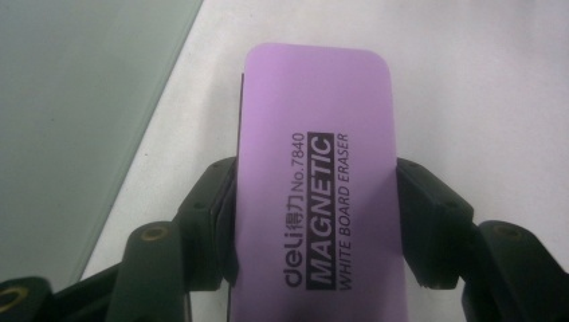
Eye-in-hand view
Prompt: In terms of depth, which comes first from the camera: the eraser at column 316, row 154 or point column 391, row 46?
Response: The eraser at column 316, row 154.

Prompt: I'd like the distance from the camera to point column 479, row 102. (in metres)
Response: 0.134 metres.

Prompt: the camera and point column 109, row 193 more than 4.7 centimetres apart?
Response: Yes.

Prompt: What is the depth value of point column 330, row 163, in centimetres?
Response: 7.9 centimetres.

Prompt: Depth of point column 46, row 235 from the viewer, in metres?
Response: 0.089 metres.

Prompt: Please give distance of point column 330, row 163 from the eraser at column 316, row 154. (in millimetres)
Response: 5 millimetres.

